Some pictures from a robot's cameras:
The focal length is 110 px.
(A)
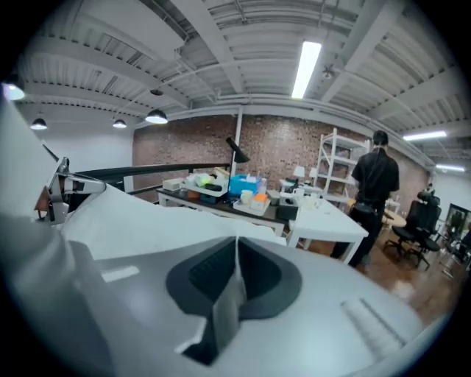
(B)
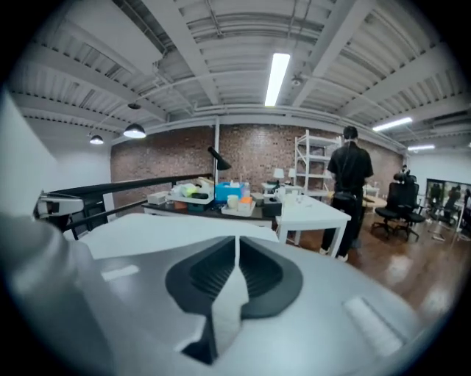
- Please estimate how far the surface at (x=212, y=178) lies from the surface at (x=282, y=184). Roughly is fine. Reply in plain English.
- approx 6 feet
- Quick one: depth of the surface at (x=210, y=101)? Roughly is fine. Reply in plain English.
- About 8 feet from the camera.
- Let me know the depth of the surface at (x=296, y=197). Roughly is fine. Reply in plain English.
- Approximately 4 feet.
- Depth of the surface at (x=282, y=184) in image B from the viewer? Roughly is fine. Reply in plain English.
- I'd estimate 8 feet.
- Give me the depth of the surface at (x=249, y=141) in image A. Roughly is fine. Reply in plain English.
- About 9 feet.
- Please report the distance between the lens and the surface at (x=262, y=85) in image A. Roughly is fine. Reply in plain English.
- 7 feet from the camera.
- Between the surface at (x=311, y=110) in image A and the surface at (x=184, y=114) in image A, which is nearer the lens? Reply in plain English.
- It's the surface at (x=311, y=110) in image A.
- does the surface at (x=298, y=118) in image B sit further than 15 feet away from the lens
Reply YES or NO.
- NO.
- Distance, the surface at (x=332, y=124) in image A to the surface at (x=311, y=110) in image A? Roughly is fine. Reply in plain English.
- They're about 2 feet apart.
